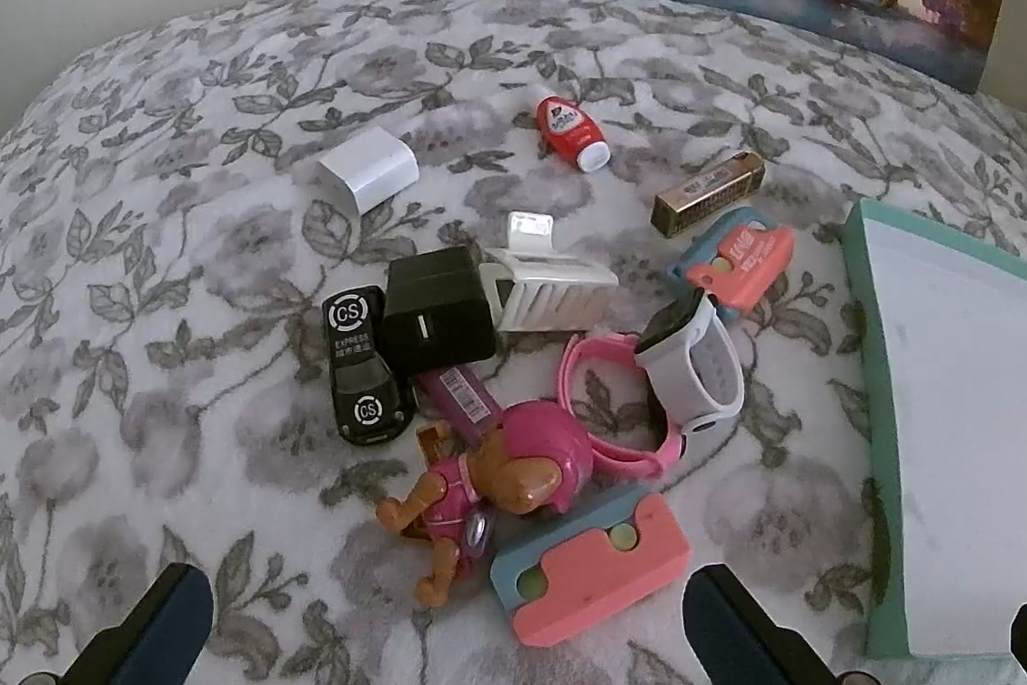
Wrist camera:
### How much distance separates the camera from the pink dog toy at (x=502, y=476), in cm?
About 18.1 cm

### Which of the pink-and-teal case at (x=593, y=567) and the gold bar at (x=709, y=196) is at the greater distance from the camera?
The gold bar

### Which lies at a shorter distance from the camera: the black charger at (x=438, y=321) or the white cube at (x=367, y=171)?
The black charger

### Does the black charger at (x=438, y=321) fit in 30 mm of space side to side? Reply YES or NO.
NO

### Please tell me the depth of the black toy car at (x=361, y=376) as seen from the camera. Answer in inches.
About 9.0 in

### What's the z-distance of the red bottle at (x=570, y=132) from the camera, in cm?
About 28.1 cm

